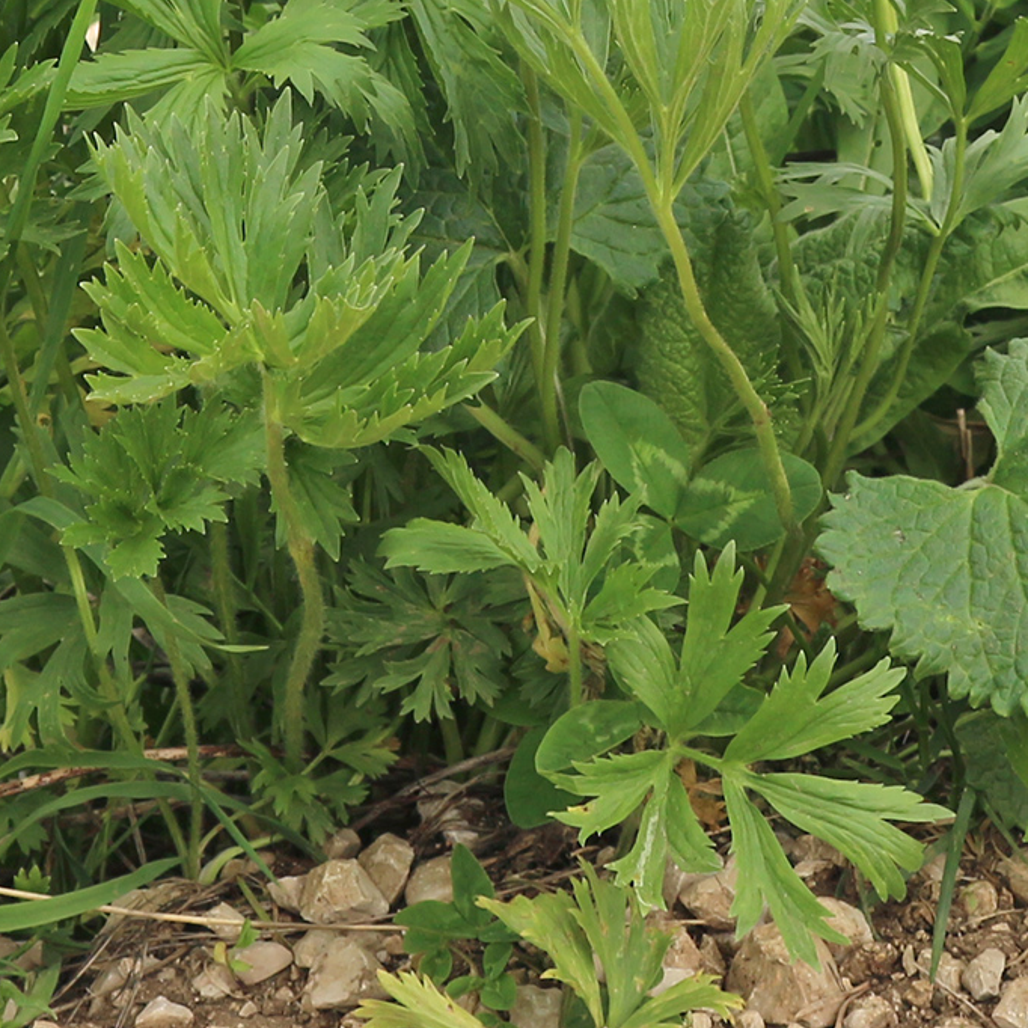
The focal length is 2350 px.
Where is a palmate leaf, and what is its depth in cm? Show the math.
Position in the image: (746, 745)
Edge pixels: (620, 639), (900, 893)
Apparent span = √((900 − 620)² + (893 − 639)²) = 378 px
Real span ≈ 7.6 cm
Depth = focal length × real span ÷ apparent span = 2350 × 7.6 ÷ 378 = 47.2 cm
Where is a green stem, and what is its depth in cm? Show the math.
Position in the image: (686, 281)
Edge pixels: (573, 32), (795, 534)
Apparent span = √((795 − 573)² + (534 − 32)²) = 549 px
Real span ≈ 11.0 cm
Depth = focal length × real span ÷ apparent span = 2350 × 11.0 ÷ 549 = 47.1 cm
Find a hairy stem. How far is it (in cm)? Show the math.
Position in the image: (302, 573)
Edge pixels: (266, 368), (302, 760)
Apparent span = √((302 − 266)² + (760 − 368)²) = 394 px
Real span ≈ 8.4 cm
Depth = focal length × real span ÷ apparent span = 2350 × 8.4 ÷ 394 = 50.1 cm
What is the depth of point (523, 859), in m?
0.557
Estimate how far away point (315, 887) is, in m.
0.545
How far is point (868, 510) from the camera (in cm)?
51.0
